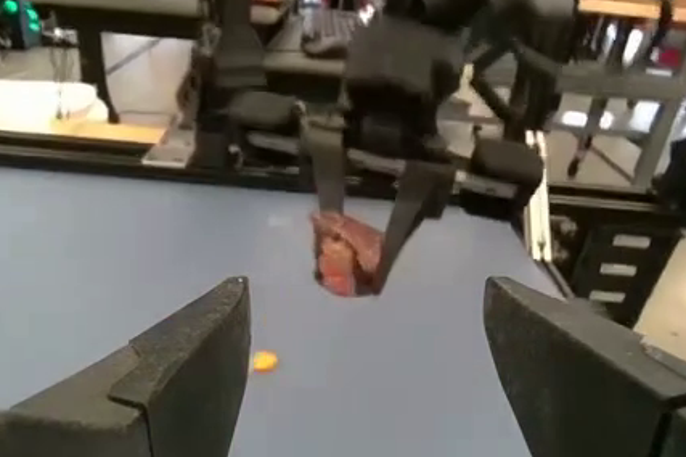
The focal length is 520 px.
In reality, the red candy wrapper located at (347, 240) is 1.4 in wide.
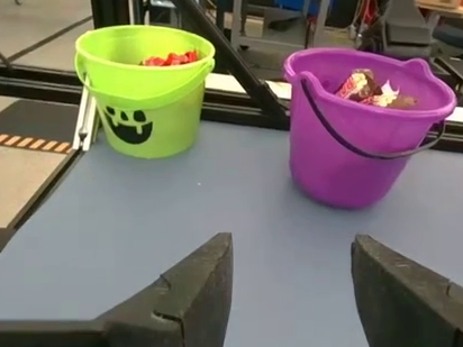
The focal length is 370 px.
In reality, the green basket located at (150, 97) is 4.5 in wide.
